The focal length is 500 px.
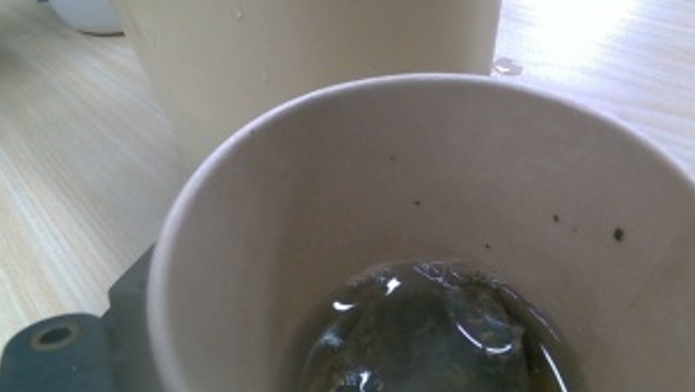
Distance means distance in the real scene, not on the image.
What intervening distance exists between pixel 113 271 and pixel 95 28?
0.682 feet

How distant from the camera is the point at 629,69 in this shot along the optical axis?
9.48 inches

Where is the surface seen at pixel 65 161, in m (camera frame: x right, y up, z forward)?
(-0.123, 0.015, 0.224)

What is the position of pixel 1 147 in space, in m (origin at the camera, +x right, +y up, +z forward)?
(-0.159, 0.022, 0.237)

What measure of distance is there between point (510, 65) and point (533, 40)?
33mm

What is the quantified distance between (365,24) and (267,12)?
2.6 centimetres

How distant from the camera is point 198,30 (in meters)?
0.142

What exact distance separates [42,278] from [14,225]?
1.41 inches

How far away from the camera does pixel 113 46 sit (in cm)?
30.7

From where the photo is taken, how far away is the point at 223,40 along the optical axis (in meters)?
0.141

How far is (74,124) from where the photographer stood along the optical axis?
9.68 inches

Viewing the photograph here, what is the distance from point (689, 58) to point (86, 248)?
290mm

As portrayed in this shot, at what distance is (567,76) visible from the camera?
9.49 inches

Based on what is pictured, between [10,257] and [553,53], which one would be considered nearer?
[10,257]

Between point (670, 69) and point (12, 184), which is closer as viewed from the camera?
point (12, 184)

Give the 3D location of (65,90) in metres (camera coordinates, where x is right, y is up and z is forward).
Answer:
(-0.150, 0.056, 0.272)

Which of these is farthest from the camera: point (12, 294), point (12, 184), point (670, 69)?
point (670, 69)

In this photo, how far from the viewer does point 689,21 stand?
273 millimetres

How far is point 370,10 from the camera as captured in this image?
133mm

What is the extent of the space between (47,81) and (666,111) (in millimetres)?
315

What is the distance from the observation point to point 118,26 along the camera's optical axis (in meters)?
0.312

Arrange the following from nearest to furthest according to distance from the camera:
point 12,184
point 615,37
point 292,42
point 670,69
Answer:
point 292,42 < point 12,184 < point 670,69 < point 615,37

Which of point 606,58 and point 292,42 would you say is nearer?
point 292,42
